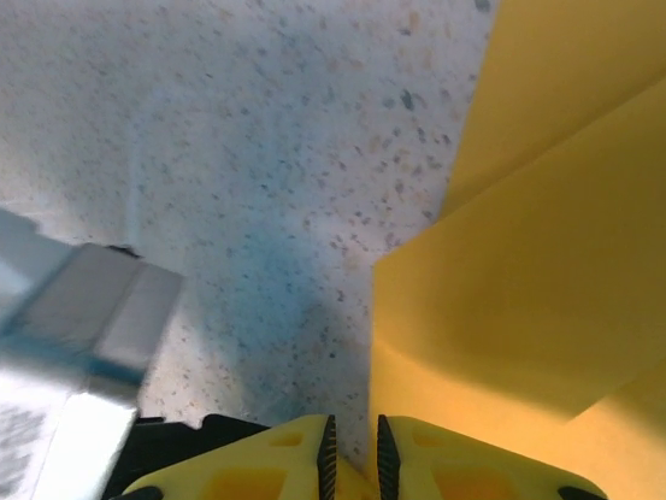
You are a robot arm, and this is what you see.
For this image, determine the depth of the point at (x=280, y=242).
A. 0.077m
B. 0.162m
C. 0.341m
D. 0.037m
B. 0.162m
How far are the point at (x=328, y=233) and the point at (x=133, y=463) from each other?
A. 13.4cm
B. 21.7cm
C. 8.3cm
C. 8.3cm
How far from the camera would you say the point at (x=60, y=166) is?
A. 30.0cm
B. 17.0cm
A. 30.0cm
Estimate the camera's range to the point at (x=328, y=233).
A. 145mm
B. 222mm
A. 145mm
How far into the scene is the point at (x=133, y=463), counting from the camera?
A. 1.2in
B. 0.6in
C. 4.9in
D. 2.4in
C. 4.9in
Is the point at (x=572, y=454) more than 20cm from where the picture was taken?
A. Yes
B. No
B. No
